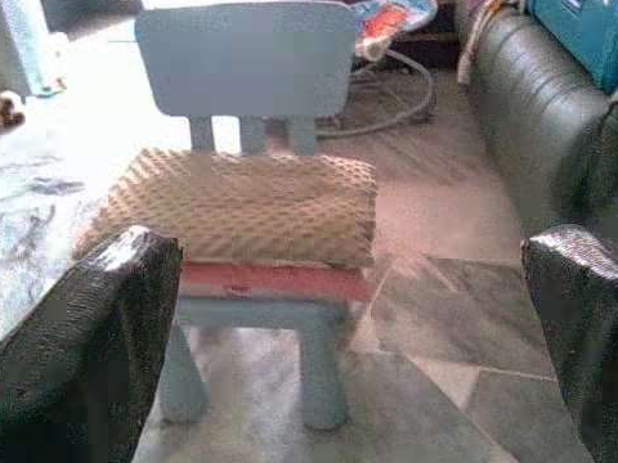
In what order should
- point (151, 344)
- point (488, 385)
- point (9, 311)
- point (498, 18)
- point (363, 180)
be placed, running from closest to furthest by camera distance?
point (151, 344) → point (363, 180) → point (488, 385) → point (9, 311) → point (498, 18)

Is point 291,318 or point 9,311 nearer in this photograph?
point 291,318

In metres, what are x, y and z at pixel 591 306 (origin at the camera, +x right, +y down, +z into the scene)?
(0.043, 0.011, 0.079)

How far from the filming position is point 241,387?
1.042 metres

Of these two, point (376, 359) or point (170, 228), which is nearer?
point (170, 228)

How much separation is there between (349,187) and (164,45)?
399mm

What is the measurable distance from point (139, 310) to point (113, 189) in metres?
0.848

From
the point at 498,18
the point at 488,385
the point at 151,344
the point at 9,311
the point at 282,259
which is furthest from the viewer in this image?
the point at 498,18

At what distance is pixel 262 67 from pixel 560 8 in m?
0.718

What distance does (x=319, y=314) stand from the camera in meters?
0.803

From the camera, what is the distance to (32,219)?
152.6 cm

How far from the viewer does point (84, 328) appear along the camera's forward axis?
0.066 meters

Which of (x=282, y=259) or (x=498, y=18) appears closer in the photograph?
(x=282, y=259)

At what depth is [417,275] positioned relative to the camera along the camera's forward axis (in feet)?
4.137

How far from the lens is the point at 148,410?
89 mm

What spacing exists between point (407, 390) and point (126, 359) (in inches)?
39.74

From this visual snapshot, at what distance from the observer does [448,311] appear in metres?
1.169

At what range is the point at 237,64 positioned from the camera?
88.9 cm

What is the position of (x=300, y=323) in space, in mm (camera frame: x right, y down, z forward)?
(-12, 141, 817)

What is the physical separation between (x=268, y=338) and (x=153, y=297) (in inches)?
42.04

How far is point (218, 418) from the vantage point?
3.257 ft

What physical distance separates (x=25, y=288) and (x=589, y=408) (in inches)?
56.18

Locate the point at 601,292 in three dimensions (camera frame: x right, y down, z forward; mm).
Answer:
(43, 9, 77)
